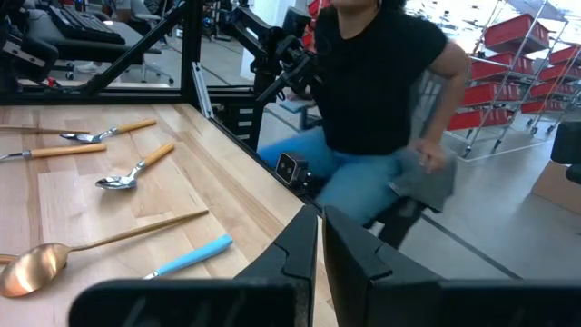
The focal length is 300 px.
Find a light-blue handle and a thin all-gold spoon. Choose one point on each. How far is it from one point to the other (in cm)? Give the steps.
Light-blue handle: at (216, 245), depth: about 33.6 cm
Thin all-gold spoon: at (29, 272), depth: about 26.1 cm
Difference in the image plane: about 14.8 cm
Depth difference = 33.6 - 26.1 = 7.5 cm
Distance = sqrt(difference in the image plane^2 + depth difference^2) = sqrt(14.8^2 + 7.5^2) = 16.6 cm
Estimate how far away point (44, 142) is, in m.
0.469
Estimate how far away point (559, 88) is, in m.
3.385
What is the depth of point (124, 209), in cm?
37.0
